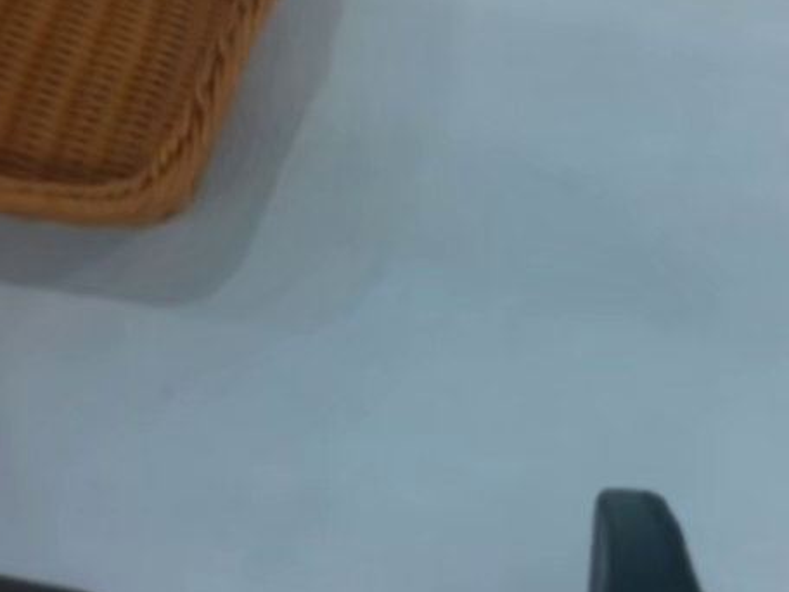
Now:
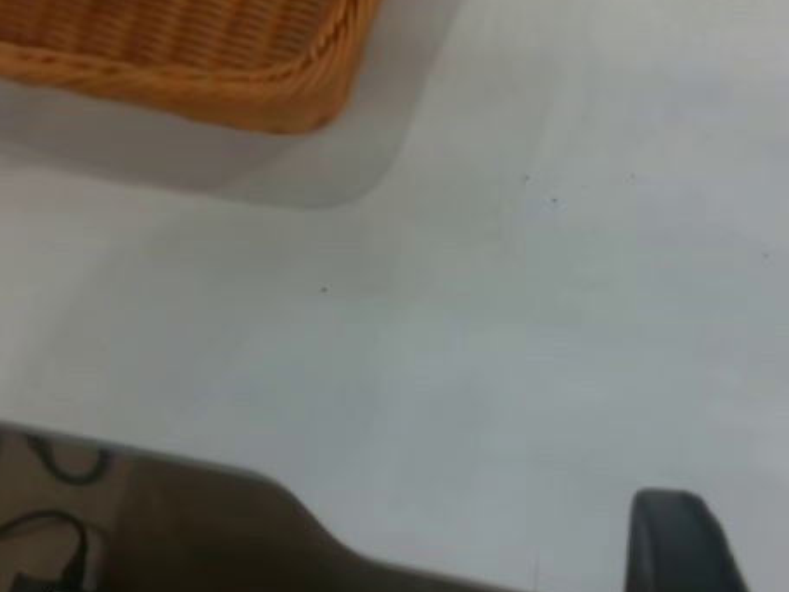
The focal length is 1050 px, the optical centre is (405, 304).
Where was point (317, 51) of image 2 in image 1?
[158, 168]
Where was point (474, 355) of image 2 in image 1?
[325, 464]
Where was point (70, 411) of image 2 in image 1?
out of view
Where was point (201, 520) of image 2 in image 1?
hidden
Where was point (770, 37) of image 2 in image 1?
[622, 137]
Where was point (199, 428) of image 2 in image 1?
[32, 545]
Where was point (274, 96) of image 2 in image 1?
[112, 213]
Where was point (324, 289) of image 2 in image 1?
[170, 392]
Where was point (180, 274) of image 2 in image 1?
[14, 373]
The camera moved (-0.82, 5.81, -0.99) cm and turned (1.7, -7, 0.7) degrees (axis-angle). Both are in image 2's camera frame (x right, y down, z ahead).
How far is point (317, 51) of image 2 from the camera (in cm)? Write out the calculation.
Match in image 1: (158, 168)
Lens distortion: small
Without the rotation = (158, 168) rotated by (-1.7, 7, -0.7) degrees = (289, 204)
Shift in y = 204 − 51 = 153 px
Pixels from centre = 204 − 304 = -100 px
Depth = (focal length × move down − pixels from centre × move ahead) / shift = (1050 × 5.81 − (-100) × (-0.99)) / 153 = (6100.5 − 99) / 153 = 6001.5 / 153 = 39.2 cm
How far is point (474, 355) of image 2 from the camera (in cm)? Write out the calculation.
Match in image 1: (325, 464)
Lens distortion: small
Without the rotation = (325, 464) rotated by (-1.7, 7, -0.7) degrees = (456, 496)
Shift in y = 496 − 355 = 141 px
Pixels from centre = 496 − 304 = 192 px
Depth = (focal length × move down − pixels from centre × move ahead) / shift = (1050 × 5.81 − 192 × (-0.99)) / 141 = (6100.5 − (-190.08)) / 141 = 6290.58 / 141 = 44.6 cm
